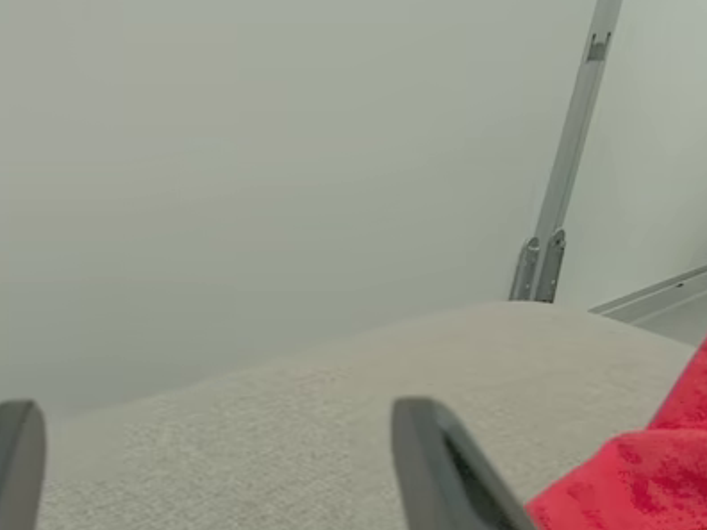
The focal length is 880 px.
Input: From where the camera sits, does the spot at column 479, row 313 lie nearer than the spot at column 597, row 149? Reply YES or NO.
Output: YES
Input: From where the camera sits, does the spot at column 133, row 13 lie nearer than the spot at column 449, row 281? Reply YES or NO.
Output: YES
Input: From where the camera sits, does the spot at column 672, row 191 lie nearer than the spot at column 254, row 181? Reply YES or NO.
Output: NO
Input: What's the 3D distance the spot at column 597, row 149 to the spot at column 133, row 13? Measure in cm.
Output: 73.9 cm
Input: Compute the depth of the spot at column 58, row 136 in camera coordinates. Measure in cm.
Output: 65.0 cm
